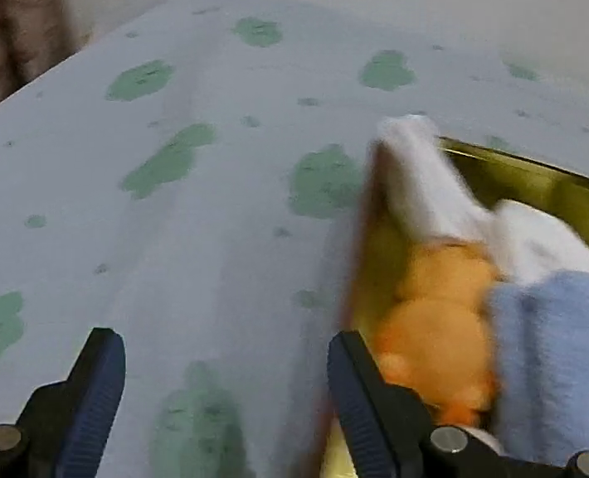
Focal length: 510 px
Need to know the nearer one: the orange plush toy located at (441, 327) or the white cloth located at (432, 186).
The orange plush toy.
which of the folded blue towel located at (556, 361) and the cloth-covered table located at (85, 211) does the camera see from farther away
The cloth-covered table.
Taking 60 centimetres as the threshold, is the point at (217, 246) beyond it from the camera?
No.
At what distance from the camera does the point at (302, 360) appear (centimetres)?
21.3 centimetres.
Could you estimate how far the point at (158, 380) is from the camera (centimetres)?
19.3 centimetres.
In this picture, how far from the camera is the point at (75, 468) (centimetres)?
7.4 centimetres.
